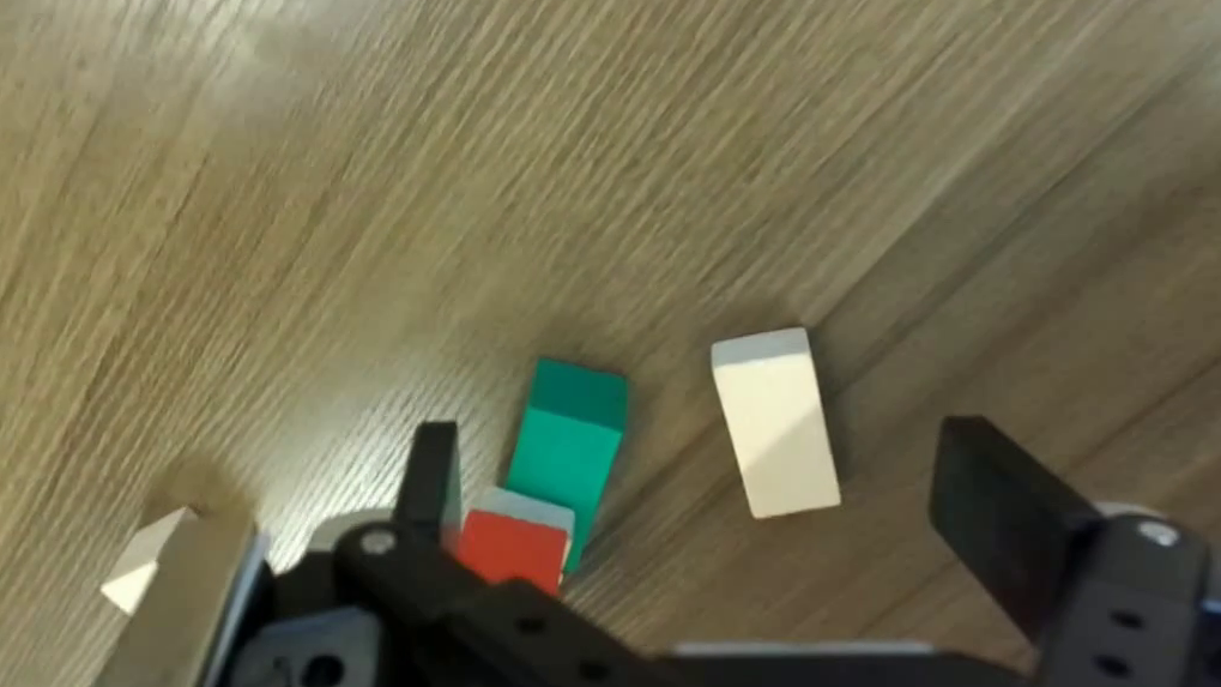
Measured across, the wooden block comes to 29 mm.
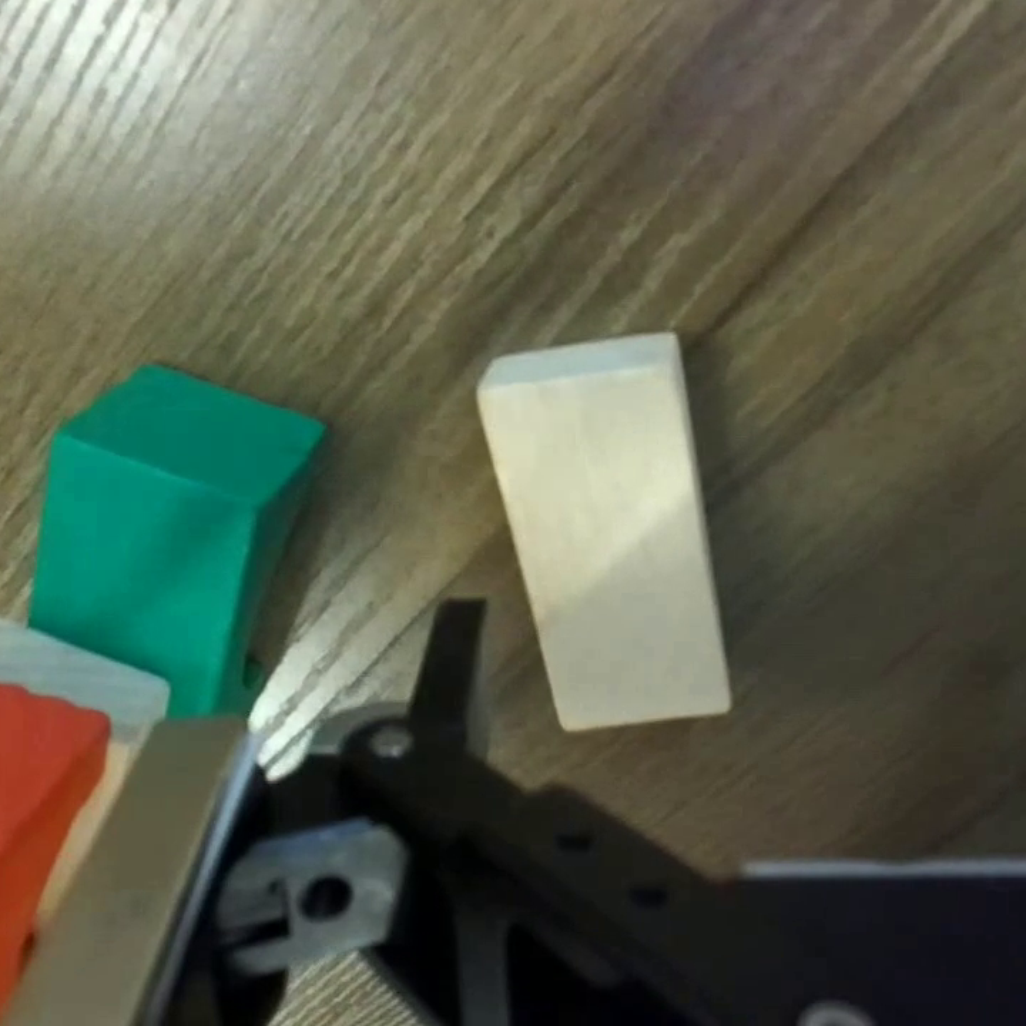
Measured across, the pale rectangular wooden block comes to 28 mm.
